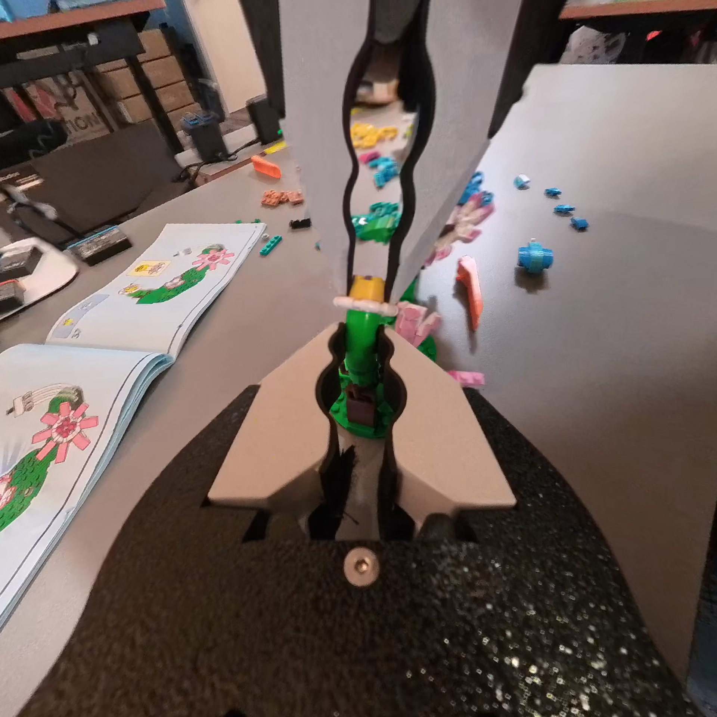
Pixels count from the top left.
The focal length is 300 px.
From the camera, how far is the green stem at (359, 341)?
13.2 cm.
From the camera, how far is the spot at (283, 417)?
8.4 cm.
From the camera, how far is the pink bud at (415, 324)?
17.1 cm.
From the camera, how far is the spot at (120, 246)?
33.8 cm.
